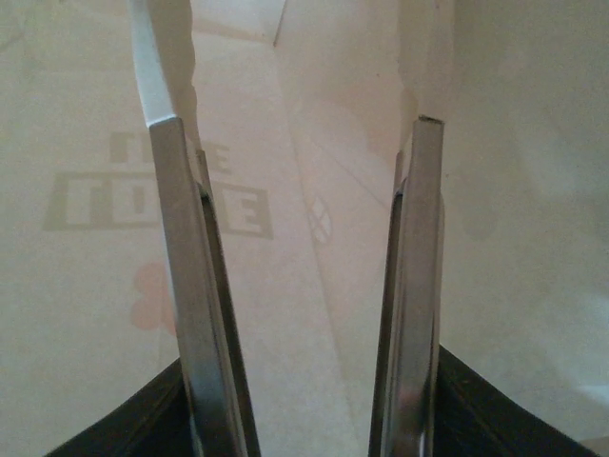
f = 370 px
Based on this photo, what's the distance between the point at [197, 249] and the point at [484, 283] (inches)? Leave out the unit.
5.2

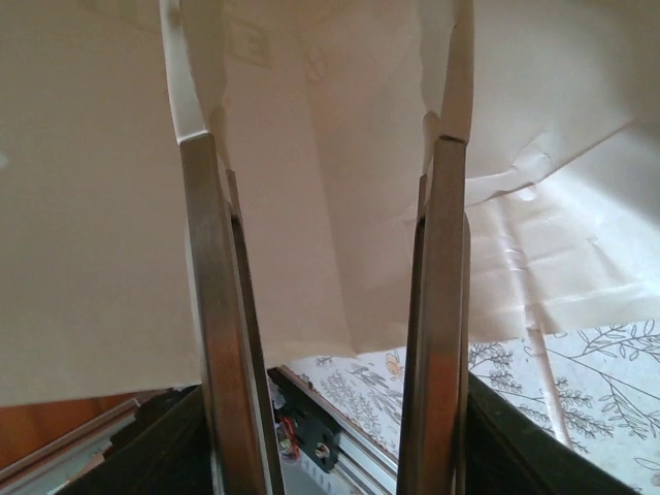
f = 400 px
Based on this photo, what's the distance between the point at [508, 360] and the point at [231, 314] (inches)? Leave out the unit.
7.7

